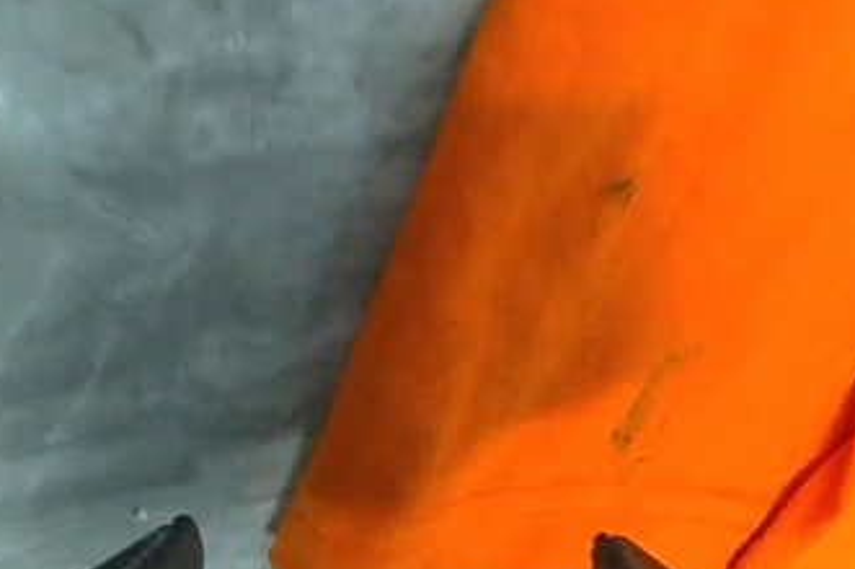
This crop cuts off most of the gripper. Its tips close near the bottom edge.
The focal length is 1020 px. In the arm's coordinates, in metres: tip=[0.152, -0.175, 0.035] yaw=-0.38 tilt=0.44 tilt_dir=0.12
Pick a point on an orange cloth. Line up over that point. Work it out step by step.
Orange cloth: pixel (840, 192)
Where the gripper would land: (351, 471)
Gap right in the picture ≈ 0.087 m
Gap up in the picture ≈ 0.034 m
Picture right, in the arm's axes = (cos(yaw), sin(yaw)) = (cos(-0.38), sin(-0.38)) = (0.929, -0.371)
Picture up, in the arm's axes = (-sin(yaw), cos(yaw)) = (0.371, 0.929)
Move = gap right × picture right + gap up × picture up = 0.087 × (0.929, -0.371) + 0.034 × (0.371, 0.929) = (0.093, -0.001) m
New position = tip + move = (0.152, -0.175) + (0.093, -0.001) = (0.245, -0.176) m
Distance to move = √(0.093² + (-0.001)²) = 0.093 m
Lined up before the move (within 0.02 m)? 0.093 ≥ 0.02, so no
